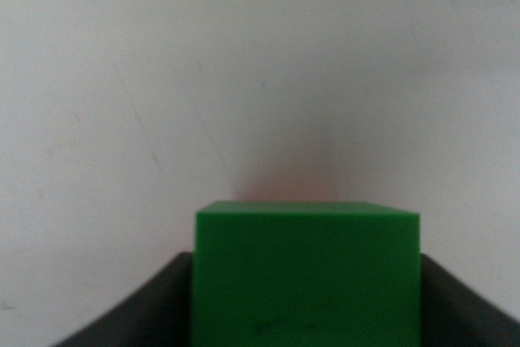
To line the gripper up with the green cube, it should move 0.001 m to the right and 0.022 m up.
